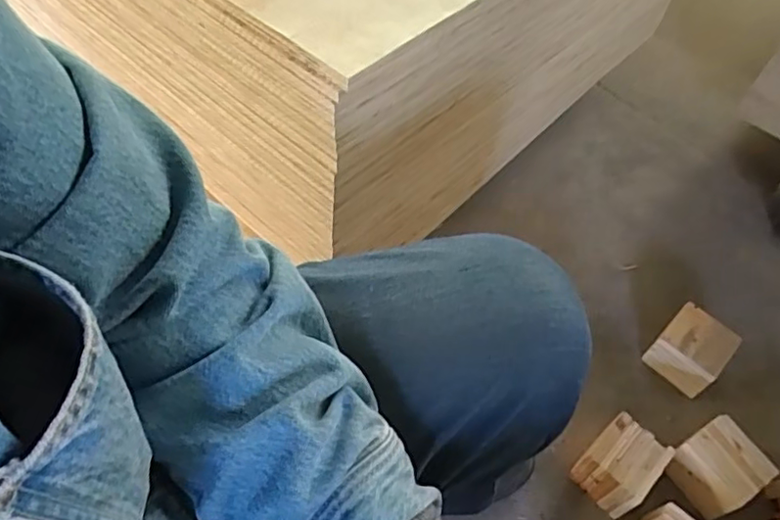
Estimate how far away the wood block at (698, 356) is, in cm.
94.9
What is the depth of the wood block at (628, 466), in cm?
82.9
